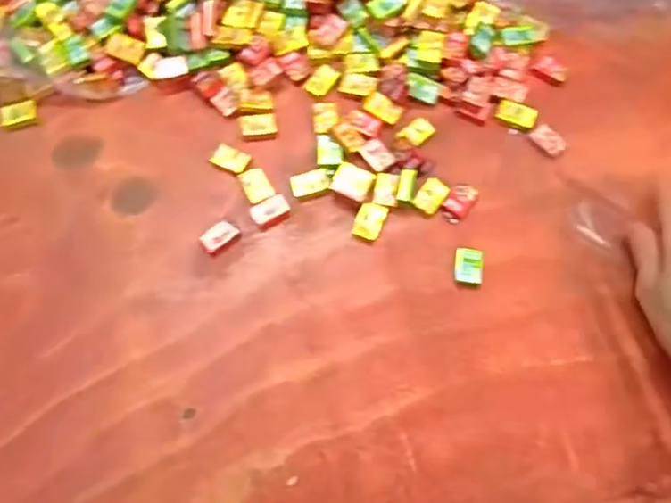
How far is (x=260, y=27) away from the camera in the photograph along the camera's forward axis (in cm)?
47.8

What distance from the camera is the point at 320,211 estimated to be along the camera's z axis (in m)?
0.430

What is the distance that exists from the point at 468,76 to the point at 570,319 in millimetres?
194

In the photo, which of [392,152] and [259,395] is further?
[392,152]

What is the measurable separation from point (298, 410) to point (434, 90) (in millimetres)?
253

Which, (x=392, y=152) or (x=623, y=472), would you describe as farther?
(x=392, y=152)

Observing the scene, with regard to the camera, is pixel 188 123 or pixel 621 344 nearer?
pixel 621 344

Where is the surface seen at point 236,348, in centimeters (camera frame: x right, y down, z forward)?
(-6.7, 6.6, 40.6)

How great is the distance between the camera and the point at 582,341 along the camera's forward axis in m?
0.395

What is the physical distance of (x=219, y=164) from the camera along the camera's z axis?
17.43 inches

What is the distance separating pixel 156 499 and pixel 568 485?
0.854ft

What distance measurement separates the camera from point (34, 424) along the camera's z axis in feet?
1.290

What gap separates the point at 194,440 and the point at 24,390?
12.2 centimetres

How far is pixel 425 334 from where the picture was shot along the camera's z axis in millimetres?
402

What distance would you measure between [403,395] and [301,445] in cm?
7.4

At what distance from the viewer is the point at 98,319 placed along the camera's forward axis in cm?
41.2

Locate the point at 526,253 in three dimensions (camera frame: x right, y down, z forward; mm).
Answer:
(134, 2, 420)

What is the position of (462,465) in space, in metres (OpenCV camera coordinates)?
(0.081, 0.137, 0.381)

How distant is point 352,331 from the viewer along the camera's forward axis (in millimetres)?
406

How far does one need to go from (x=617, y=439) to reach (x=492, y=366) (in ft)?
0.293

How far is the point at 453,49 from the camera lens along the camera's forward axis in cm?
45.3
